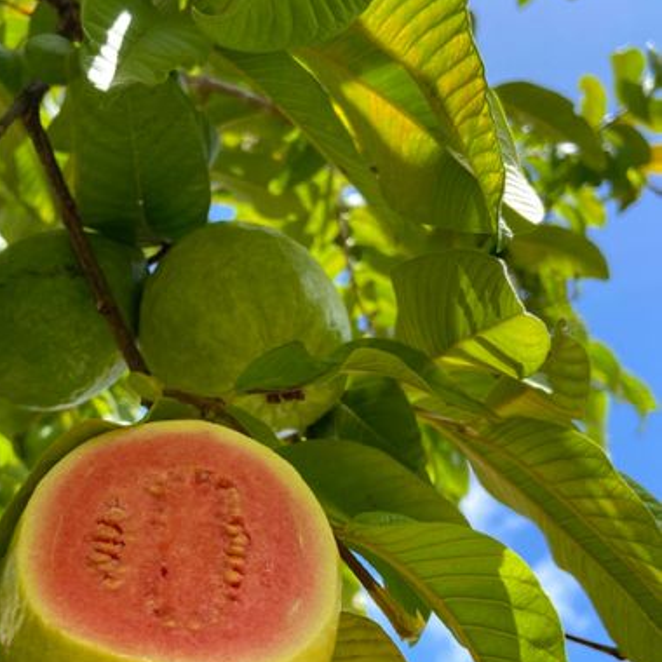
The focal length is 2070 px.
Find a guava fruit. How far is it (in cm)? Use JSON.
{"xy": [169, 605], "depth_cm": 43.5}
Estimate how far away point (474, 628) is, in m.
0.474
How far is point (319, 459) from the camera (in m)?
0.531
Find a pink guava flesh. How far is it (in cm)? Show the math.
Pixel: (176, 549)
Opposite edges: (27, 525), (323, 567)
Size in the image = sqrt((323 - 27)**2 + (567 - 525)**2) = 299 px
Actual size ~ 6.5 cm
Depth = focal length * actual size / size in the image = 2070 * 6.5 / 299 = 45.0 cm
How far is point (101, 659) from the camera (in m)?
0.418
